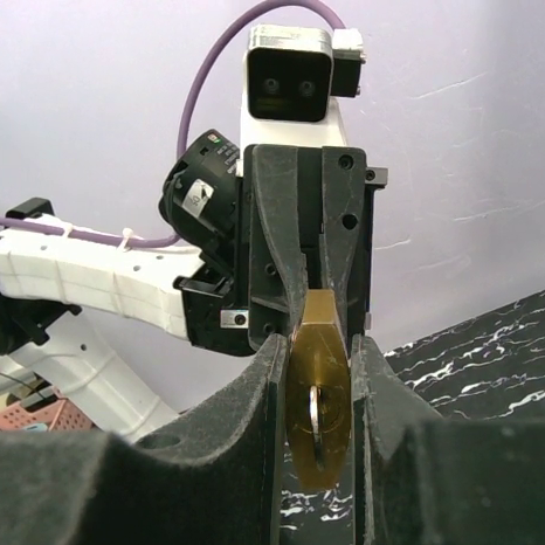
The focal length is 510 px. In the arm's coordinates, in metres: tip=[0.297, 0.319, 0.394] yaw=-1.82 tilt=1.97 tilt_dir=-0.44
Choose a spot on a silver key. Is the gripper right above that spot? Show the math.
Silver key: at (315, 422)
Where the gripper would land: below the picture
Offset right in the picture ≈ -0.002 m
Offset up in the picture ≈ -0.032 m (as if seen from straight overhead; perspective puts the point's pixel above the landing spot)
Picture right, in the arm's axes = (cos(yaw), sin(yaw)) = (cos(-1.82), sin(-1.82)) = (-0.247, -0.969)
Picture up, in the arm's axes = (-sin(yaw), cos(yaw)) = (0.969, -0.247)
Move = offset right · picture right + offset up · picture up = -0.002 · (-0.247, -0.969) + (-0.032) · (0.969, -0.247) = (-0.031, 0.010) m
Target = tip + move = (0.297, 0.319) + (-0.031, 0.010) = (0.266, 0.329) m
Length of the move = √((-0.031)² + 0.010²) = 0.033 m
Lined up (within 0.02 m)? 0.033 ≥ 0.02, so no
